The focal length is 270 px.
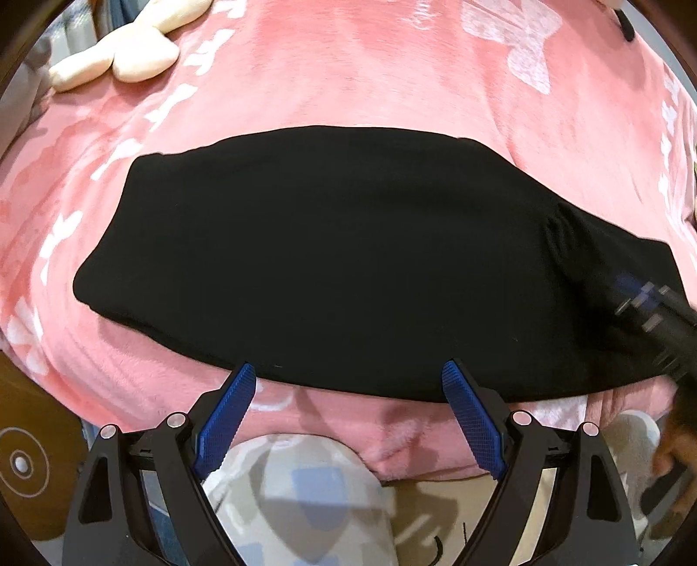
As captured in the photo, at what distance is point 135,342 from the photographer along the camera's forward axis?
0.510 ft

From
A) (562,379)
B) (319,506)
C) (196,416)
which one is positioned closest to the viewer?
(196,416)

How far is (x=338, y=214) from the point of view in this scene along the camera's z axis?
0.550 feet

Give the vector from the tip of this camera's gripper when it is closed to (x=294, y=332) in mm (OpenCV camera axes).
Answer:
(-30, -12, 10)

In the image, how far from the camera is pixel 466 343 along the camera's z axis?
14.5 cm

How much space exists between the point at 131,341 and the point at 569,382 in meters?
0.328

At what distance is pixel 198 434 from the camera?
0.063m

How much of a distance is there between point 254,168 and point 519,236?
0.679ft

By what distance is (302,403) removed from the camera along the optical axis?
152 mm

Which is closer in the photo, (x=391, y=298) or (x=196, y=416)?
(x=196, y=416)

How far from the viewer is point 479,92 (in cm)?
32.5

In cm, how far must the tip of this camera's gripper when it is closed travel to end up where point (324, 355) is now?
1.5

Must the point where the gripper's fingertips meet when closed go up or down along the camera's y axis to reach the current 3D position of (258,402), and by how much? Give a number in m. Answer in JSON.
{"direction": "down", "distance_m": 0.036}

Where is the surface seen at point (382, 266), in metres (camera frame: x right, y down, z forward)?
(0.019, -0.014, 0.155)

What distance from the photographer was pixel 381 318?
0.146 m

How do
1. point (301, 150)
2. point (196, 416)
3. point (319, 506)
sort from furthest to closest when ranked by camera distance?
point (301, 150) > point (319, 506) > point (196, 416)

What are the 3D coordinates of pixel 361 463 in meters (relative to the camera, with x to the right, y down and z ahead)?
(0.007, 0.118, 0.155)

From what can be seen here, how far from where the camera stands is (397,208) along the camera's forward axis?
0.172 meters

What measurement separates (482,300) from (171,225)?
0.218 meters

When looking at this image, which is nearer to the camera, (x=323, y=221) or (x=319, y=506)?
(x=319, y=506)

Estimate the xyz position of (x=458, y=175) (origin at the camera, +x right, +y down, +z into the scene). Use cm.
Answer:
(8.6, -9.2, 19.0)

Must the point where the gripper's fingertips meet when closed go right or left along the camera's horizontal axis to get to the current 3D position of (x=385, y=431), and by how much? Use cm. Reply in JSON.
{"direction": "right", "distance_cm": 2.2}

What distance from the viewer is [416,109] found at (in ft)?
1.002

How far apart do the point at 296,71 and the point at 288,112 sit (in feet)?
0.380

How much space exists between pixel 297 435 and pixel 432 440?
0.087 metres

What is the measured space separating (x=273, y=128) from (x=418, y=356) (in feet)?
0.894

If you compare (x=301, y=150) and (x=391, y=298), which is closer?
(x=391, y=298)
